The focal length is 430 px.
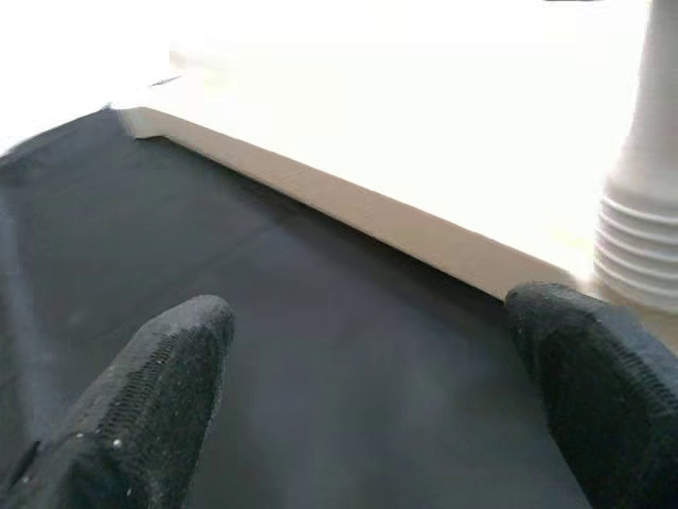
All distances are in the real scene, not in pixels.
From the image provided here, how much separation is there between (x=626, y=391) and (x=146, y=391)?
0.230 feet

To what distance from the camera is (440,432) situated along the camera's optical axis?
17.2cm

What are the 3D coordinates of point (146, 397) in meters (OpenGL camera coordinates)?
(-0.028, -0.021, -0.062)

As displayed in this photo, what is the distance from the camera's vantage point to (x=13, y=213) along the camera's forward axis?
15.95 inches

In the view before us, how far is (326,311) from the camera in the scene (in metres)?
0.238

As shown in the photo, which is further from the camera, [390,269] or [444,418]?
[390,269]

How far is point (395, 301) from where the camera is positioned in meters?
0.232

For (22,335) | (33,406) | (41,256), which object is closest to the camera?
(33,406)

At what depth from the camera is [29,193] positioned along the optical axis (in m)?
0.436

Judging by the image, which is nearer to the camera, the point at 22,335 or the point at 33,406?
the point at 33,406

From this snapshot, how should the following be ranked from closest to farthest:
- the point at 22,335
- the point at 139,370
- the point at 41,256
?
the point at 139,370, the point at 22,335, the point at 41,256

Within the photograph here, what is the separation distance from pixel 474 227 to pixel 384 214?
60 millimetres

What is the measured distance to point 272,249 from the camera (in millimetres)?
288

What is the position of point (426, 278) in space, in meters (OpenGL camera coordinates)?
(0.046, -0.014, -0.239)

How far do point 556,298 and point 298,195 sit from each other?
0.243 metres

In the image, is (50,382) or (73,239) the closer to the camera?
(50,382)

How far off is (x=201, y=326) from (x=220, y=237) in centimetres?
23.5

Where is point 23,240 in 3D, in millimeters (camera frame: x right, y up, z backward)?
(-268, 11, -360)

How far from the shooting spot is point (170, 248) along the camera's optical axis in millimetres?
307

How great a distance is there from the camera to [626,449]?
2.47 inches

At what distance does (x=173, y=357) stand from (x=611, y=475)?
7.1 cm

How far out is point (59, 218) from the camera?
378 mm

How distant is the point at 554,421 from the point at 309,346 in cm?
15.1
